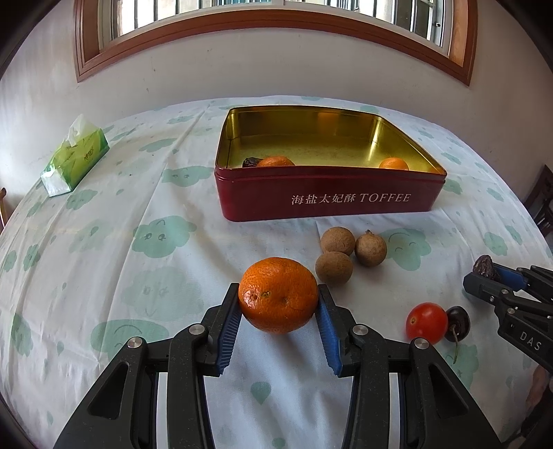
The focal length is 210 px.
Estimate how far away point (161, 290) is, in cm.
13.4
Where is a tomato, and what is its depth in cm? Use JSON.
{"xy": [427, 320], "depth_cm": 9.9}
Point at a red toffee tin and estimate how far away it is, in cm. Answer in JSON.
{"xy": [337, 149], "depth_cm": 27.9}
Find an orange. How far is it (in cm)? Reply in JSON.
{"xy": [277, 290], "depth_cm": 9.5}
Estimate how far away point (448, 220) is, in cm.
19.3
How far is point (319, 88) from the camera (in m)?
0.545
